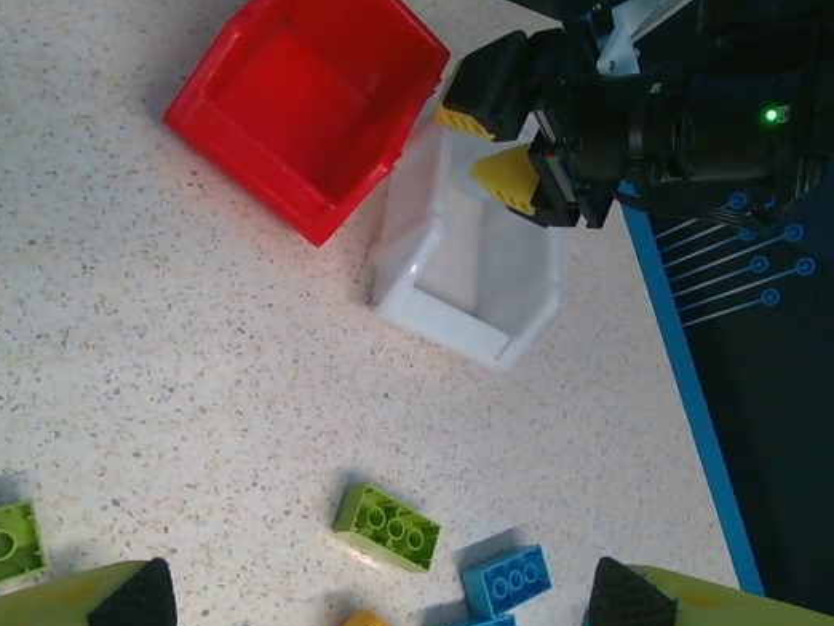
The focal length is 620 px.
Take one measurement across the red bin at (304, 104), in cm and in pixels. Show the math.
Real size ≈ 12.2 cm
Edge pixels: (230, 19), (399, 154)
Apparent size = √((399 - 230)² + (154 - 19)²) = 216 px
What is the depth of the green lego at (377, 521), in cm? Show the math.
Real size ≈ 6.9 cm
Edge pixels: (338, 504), (435, 547)
Apparent size = √((435 - 338)² + (547 - 504)²) = 106 px
Distance = focal length · real size / apparent size = 620 · 6.9 / 106 = 40.4 cm
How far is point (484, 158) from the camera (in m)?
0.43
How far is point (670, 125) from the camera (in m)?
0.31
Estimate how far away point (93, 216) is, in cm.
34.7
